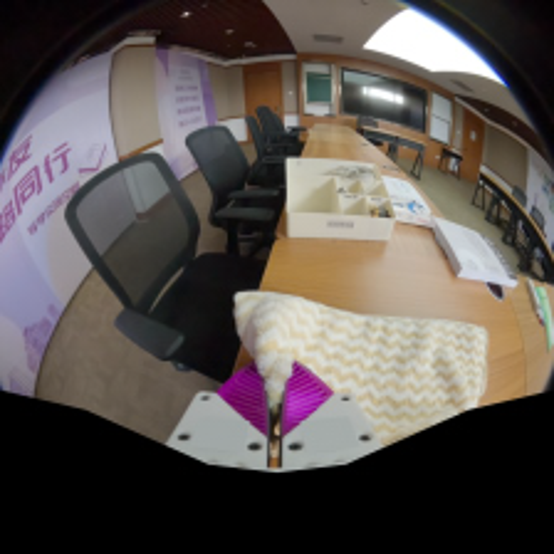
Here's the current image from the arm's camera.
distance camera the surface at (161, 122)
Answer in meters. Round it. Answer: 2.00
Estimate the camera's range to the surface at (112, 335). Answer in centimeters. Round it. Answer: 106
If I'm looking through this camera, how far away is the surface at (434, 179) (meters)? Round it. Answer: 3.25
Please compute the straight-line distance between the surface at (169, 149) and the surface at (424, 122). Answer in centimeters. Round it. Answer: 566
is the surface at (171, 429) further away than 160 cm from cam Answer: No
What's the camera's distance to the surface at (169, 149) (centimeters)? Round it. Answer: 236
